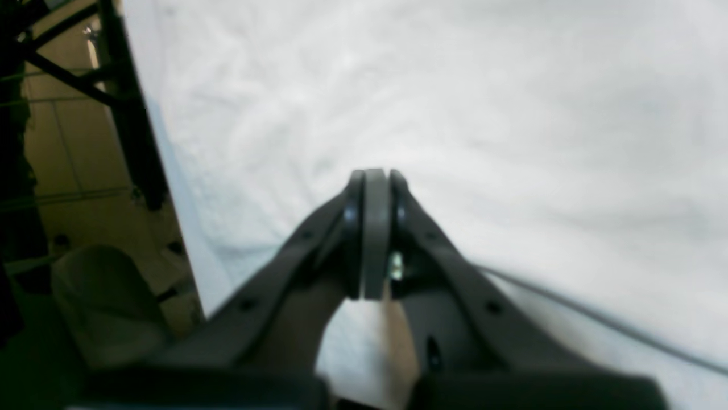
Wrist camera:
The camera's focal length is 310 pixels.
What depth does the camera see point (664, 61) at, in m? -> ~0.088 m.
As seen in the photo, which lies farther from the camera: point (583, 114) or point (214, 221)? -> Point (214, 221).
Point (187, 121) vs point (362, 39), which is nearer the lens? -> Point (362, 39).
Tell me how far into the scene point (372, 322) sits, measured from the camera. Measure in m. -> ~0.165 m.
I want to know how far point (402, 55) is from the camera. Measure in m. -> ~0.121 m.
If I drew a straight line from point (664, 61) to point (402, 55), how long would it be, in m? -> ~0.082 m.
